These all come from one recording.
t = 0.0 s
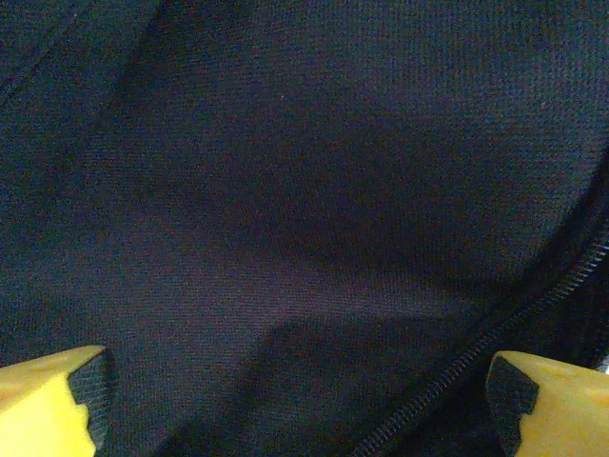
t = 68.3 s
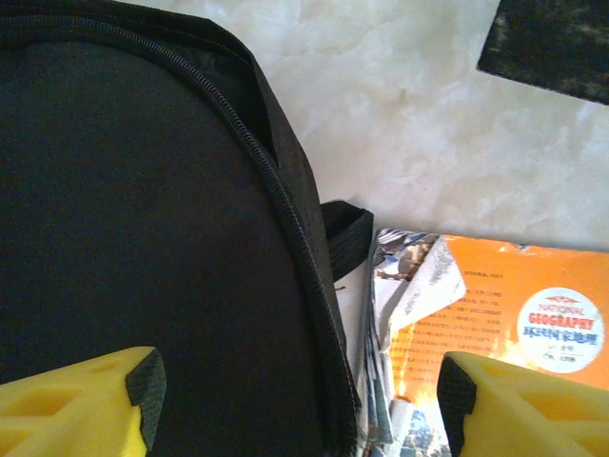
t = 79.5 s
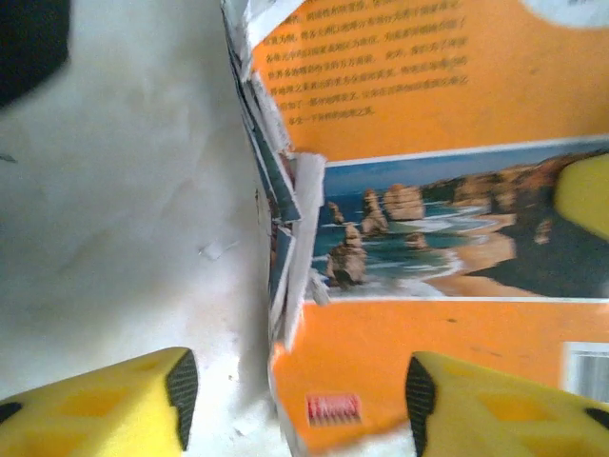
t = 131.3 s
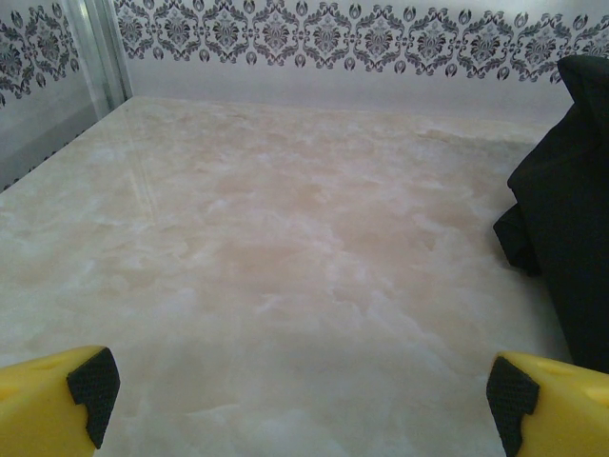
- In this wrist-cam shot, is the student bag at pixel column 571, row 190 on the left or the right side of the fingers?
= right
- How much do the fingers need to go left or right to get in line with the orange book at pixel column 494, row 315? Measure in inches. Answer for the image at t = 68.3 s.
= 4.7 right
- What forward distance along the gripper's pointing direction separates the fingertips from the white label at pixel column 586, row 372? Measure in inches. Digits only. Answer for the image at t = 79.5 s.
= 1.0
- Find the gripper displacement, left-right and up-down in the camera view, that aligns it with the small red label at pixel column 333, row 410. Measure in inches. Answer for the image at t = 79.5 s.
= 0.5 right, 2.2 down
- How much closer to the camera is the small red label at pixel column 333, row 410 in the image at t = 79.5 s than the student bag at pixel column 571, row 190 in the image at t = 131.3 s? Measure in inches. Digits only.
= 2.1
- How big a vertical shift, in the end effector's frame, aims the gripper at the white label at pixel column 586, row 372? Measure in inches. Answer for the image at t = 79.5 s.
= 1.1 down
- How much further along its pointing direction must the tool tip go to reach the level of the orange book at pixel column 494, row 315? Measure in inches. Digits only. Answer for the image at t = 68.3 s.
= 4.5
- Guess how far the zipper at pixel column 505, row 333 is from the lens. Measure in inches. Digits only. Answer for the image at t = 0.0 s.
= 4.2
